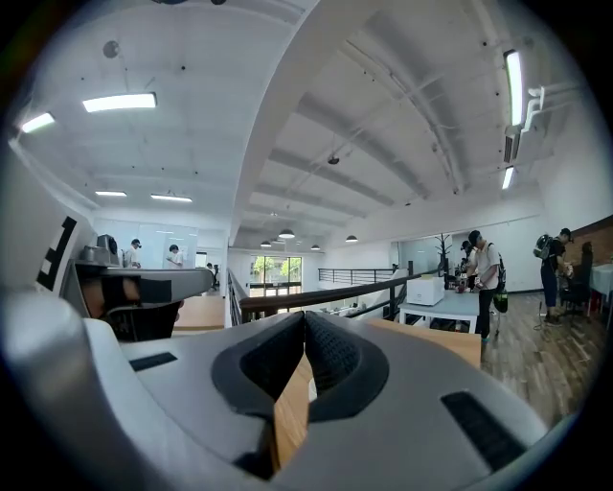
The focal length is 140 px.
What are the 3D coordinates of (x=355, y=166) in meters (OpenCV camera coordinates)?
(1.230, -1.944, 3.306)

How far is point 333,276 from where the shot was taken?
7121mm

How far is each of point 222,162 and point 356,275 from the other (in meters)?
6.457

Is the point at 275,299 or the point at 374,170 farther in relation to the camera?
the point at 374,170

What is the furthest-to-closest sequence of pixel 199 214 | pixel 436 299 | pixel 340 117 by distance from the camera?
pixel 199 214, pixel 340 117, pixel 436 299

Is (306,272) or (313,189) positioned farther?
(306,272)

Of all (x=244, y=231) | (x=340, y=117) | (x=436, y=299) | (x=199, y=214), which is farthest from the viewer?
(x=244, y=231)

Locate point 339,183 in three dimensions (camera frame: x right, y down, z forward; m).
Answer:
(0.913, -1.683, 3.858)

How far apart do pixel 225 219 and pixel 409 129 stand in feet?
17.840

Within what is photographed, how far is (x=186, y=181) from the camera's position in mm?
3440

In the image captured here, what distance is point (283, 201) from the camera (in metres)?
5.057

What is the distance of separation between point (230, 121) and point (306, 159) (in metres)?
1.856

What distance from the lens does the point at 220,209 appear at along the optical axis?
4.402m

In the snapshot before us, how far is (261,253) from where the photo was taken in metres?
6.621

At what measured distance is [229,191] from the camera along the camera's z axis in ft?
13.906

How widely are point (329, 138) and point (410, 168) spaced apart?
2.266m

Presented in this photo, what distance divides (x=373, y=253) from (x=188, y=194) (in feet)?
24.753

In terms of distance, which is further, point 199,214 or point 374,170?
point 199,214

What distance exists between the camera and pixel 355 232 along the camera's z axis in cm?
651.1

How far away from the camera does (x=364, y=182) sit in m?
3.991

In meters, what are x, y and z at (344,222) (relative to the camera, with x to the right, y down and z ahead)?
(1.842, -1.056, 6.996)

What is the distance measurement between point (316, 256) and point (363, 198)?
3.924 metres

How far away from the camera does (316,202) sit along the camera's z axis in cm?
503.2
